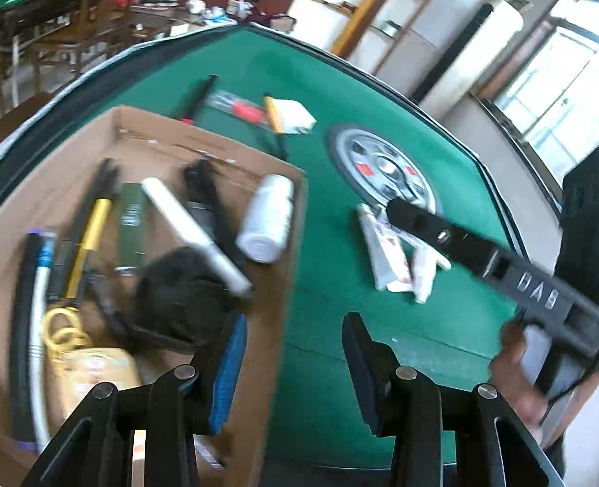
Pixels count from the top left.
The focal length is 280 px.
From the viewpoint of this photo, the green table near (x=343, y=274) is 25.9 cm away.
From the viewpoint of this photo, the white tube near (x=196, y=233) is 18.5 cm away.
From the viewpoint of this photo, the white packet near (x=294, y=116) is 34.4 cm away.
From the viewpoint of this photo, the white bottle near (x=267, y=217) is 20.9 cm away.
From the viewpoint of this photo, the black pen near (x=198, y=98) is 30.3 cm away.
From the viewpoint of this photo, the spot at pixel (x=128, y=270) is 15.9 cm away.
